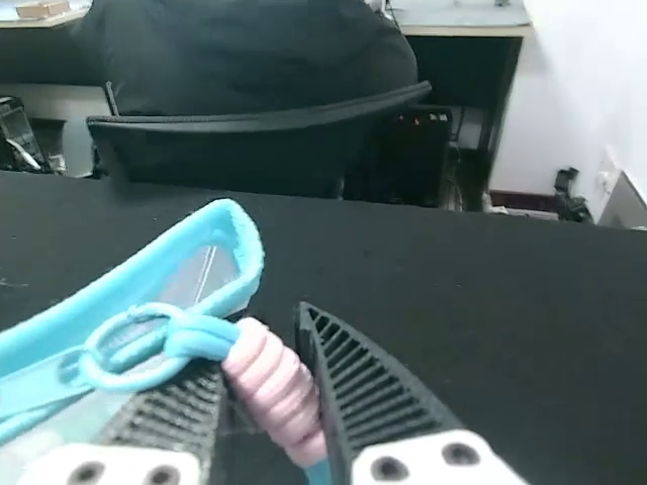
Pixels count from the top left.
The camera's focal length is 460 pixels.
Q: how far away is the pink ribbed bead at (x=275, y=383) from the camera in this shot
I need it in centimetres. Number only.
A: 10.8
Q: Give me the range from the camera to pixel (x=16, y=150). I need it in centimetres. Number only.
A: 185.5
Q: How far off is pixel (x=383, y=83) from whoever took this picture (centimetres)? Number only.
A: 59.5
Q: What's the camera's distance to pixel (x=467, y=318) (centimetres)? Number only.
A: 32.8
Q: Is pixel (x=156, y=404) farther from the camera than pixel (x=620, y=47), or is it the other way around?
A: pixel (x=620, y=47)
Q: delta depth pixel (x=501, y=163) vs pixel (x=62, y=370) (centimetres)? Number only.
A: 114.8
